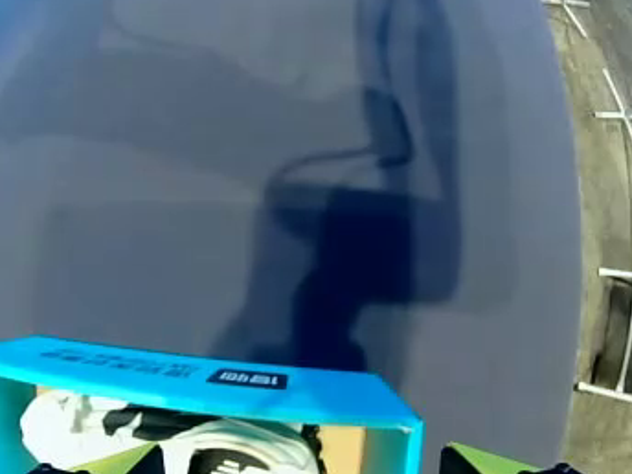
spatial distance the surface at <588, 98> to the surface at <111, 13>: 1.71 metres
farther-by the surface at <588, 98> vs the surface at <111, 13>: 0.89 metres
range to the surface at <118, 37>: 0.40 metres
